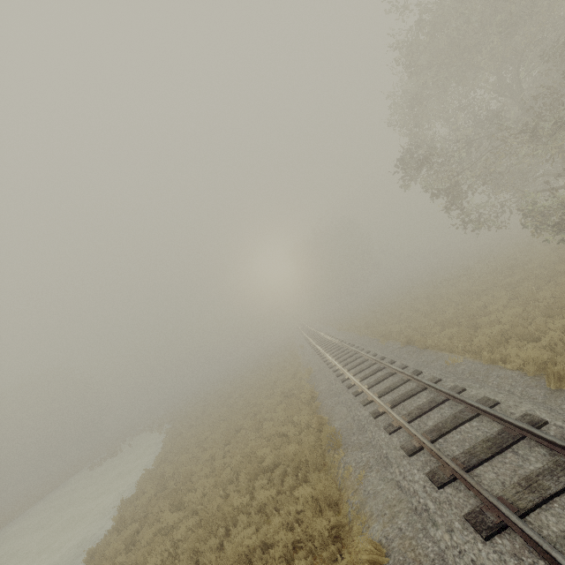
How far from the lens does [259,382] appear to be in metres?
26.9

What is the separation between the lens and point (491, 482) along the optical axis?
4887 millimetres

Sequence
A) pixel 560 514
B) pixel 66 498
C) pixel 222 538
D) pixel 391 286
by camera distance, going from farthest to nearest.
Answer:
pixel 391 286 → pixel 66 498 → pixel 222 538 → pixel 560 514

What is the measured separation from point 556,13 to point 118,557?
3157cm

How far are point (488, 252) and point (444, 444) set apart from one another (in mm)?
30374

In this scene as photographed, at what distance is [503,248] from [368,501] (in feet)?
96.0

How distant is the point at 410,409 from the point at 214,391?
34.7 meters

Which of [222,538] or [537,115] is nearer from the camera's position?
[222,538]

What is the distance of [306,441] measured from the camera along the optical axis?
416 inches

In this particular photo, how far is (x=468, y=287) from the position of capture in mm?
20125

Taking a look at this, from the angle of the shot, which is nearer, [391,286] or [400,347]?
[400,347]

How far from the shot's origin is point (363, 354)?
16.2 m

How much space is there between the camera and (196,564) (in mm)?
7680

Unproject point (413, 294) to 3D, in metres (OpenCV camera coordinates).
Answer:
(13.43, 1.22, 28.94)

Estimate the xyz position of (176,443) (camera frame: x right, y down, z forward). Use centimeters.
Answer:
(-761, 1153, 2022)

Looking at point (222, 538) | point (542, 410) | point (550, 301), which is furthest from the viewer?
point (550, 301)

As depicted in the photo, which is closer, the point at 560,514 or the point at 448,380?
the point at 560,514

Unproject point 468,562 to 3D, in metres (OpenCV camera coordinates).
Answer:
(2.62, 3.96, 3.99)

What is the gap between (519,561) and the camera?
3.64 m

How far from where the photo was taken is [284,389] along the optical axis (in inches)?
752
